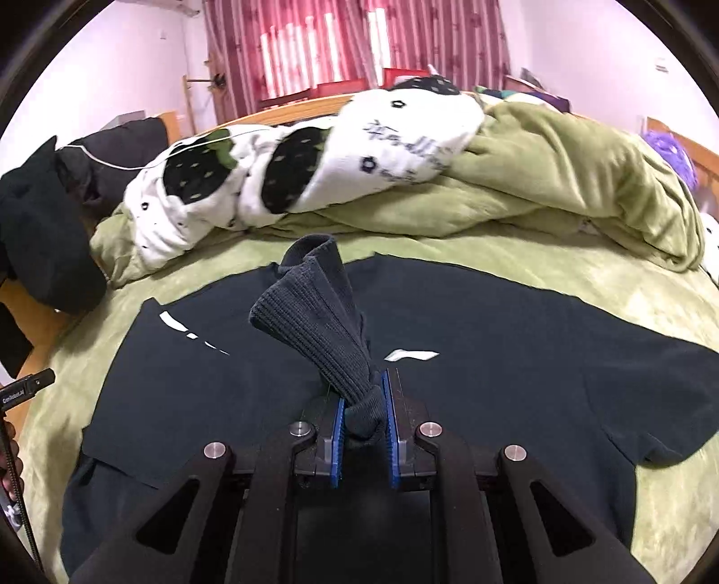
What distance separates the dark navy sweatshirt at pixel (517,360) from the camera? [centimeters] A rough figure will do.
23 cm from the camera.
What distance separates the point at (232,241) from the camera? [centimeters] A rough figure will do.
52 cm from the camera.
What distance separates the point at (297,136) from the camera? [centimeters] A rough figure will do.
41 cm from the camera.
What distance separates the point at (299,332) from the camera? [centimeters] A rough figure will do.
12 cm from the camera.
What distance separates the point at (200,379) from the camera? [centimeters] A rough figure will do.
25 cm from the camera.
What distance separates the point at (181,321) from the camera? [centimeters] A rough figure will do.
32 cm from the camera.
